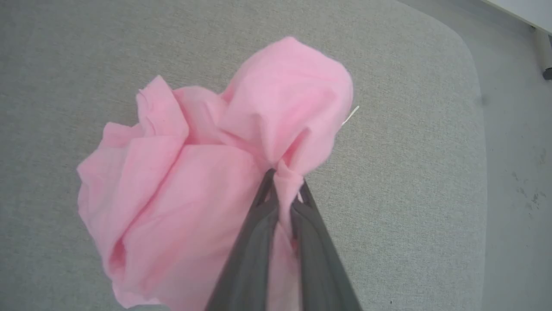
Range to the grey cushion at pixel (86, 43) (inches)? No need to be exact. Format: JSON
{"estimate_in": 8}

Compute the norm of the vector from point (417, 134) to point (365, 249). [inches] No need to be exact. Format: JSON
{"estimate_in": 6}

